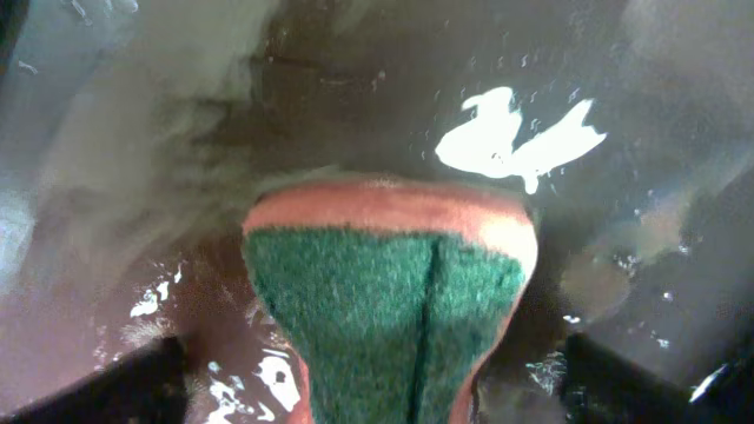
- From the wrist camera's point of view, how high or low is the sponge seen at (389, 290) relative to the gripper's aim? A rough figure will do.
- 3 centimetres up.
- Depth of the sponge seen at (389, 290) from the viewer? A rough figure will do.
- 7 centimetres.
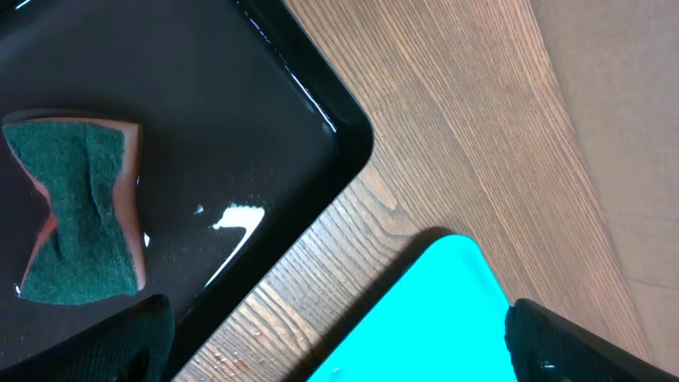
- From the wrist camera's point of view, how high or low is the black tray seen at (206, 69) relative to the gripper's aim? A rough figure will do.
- 5 centimetres up.
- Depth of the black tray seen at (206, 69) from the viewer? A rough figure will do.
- 21 centimetres.
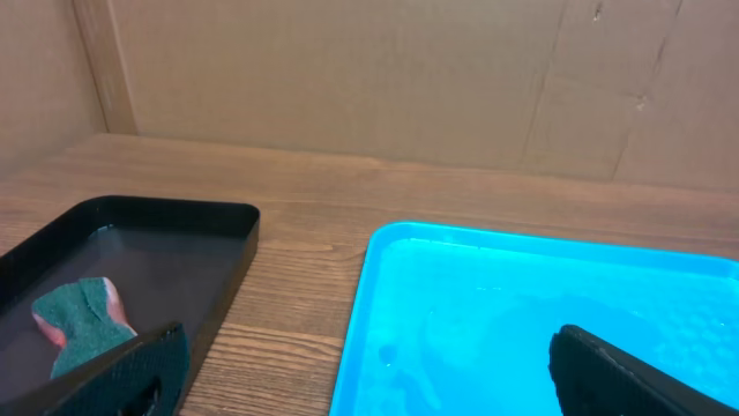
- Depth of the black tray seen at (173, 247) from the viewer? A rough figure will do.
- 38 centimetres.
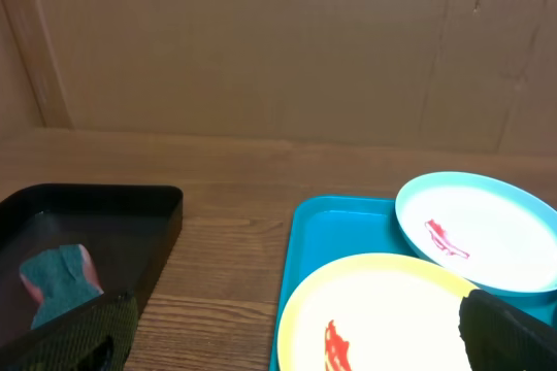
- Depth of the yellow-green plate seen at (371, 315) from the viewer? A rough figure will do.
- 28 centimetres.
